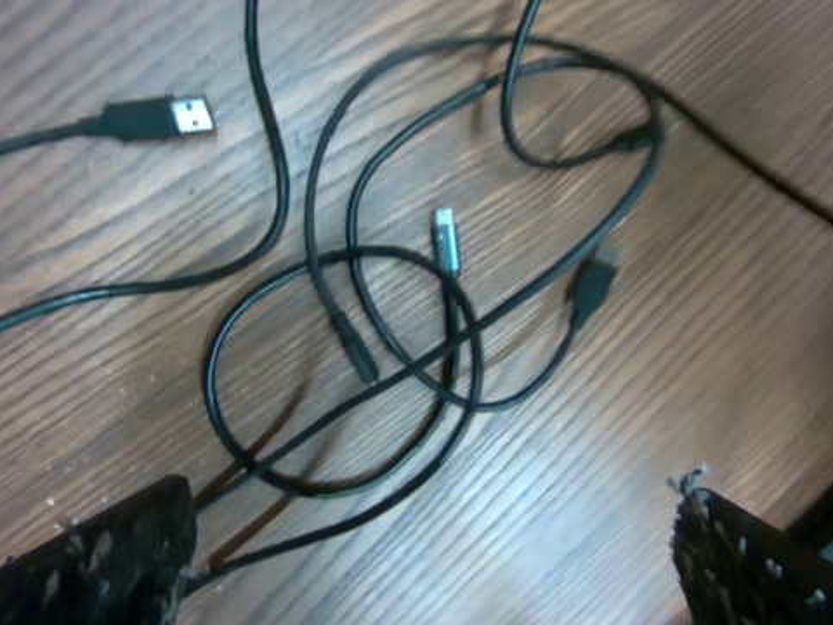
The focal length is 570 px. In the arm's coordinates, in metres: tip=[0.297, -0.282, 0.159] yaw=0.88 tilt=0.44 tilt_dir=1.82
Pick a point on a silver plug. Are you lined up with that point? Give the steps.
Silver plug: pixel (443, 235)
Where the gripper would land: (341, 351)
Gap right in the picture ≈ 0.045 m
Gap up in the picture ≈ 0.052 m
Picture right, in the arm's axes = (cos(yaw), sin(yaw)) = (cos(0.88), sin(0.88)) = (0.637, 0.771)
Picture up, in the arm's axes = (-sin(yaw), cos(yaw)) = (-0.771, 0.637)
Move = gap right * picture right + gap up * picture up = 0.045 * (0.637, 0.771) + 0.052 * (-0.771, 0.637) = (-0.011, 0.068) m
Goal = tip + move = (0.297, -0.282) + (-0.011, 0.068) = (0.286, -0.214) m
Length of the move = sqrt((-0.011)^2 + 0.068^2) = 0.069 m
Lined up (within 0.02 m)? 0.069 >= 0.02, so no
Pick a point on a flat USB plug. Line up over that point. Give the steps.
Flat USB plug: pixel (165, 118)
Where the gripper would land: (341, 351)
Gap right in the picture ≈ -0.067 m
Gap up in the picture ≈ 0.092 m
Picture right, in the arm's axes = (cos(yaw), sin(yaw)) = (cos(0.88), sin(0.88)) = (0.637, 0.771)
Picture up, in the arm's axes = (-sin(yaw), cos(yaw)) = (-0.771, 0.637)
Move = gap right * picture right + gap up * picture up = -0.067 * (0.637, 0.771) + 0.092 * (-0.771, 0.637) = (-0.114, 0.007) m
Goal = tip + move = (0.297, -0.282) + (-0.114, 0.007) = (0.183, -0.275) m
Length of the move = sqrt((-0.114)^2 + 0.007^2) = 0.114 m
Lined up already (within 0.02 m)? 0.114 >= 0.02, so no
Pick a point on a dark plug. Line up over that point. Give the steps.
Dark plug: pixel (592, 285)
Where the gripper would land: (341, 351)
Gap right in the picture ≈ 0.124 m
Gap up in the picture ≈ 0.029 m
Picture right, in the arm's axes = (cos(yaw), sin(yaw)) = (cos(0.88), sin(0.88)) = (0.637, 0.771)
Picture up, in the arm's axes = (-sin(yaw), cos(yaw)) = (-0.771, 0.637)
Move = gap right * picture right + gap up * picture up = 0.124 * (0.637, 0.771) + 0.029 * (-0.771, 0.637) = (0.057, 0.114) m
Goal = tip + move = (0.297, -0.282) + (0.057, 0.114) = (0.354, -0.168) m
Length of the move = sqrt(0.057^2 + 0.114^2) = 0.127 m
Lined up already (within 0.02 m)? 0.127 >= 0.02, so no
